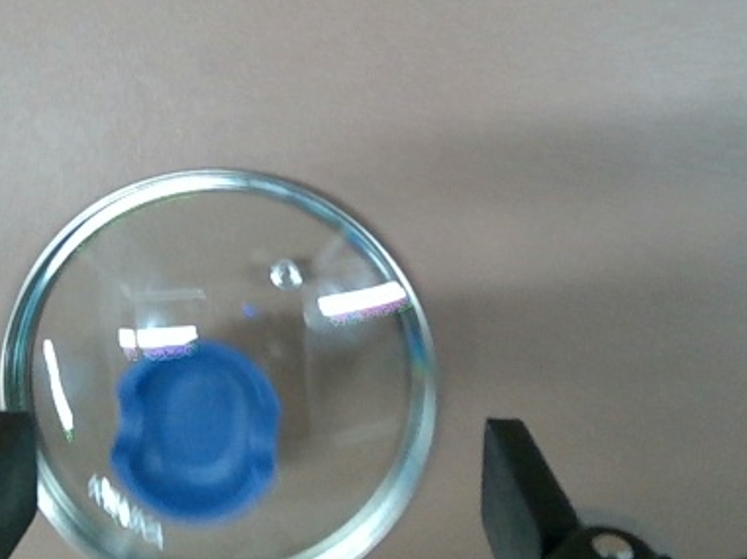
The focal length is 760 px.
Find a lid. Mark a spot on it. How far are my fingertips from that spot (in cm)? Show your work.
Where the fingertips would meet: pixel (260, 460), depth ≈ 16.4 cm
Lid: pixel (216, 355), depth ≈ 24.5 cm
Forward = object depth - fingertip depth = 24.5 - 16.4 = 8.1 cm
Right of the fingertips ≈ -1.9 cm
Down from the fingertips ≈ -0.3 cm
Total distance = sqrt(forward^2 + right^2 + down^2) = sqrt(8.1^2 + (-1.9)^2 + (-0.3)^2) = 8.3 cm
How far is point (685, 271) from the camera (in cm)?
29.8
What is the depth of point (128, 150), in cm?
30.1
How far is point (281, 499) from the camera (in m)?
0.301
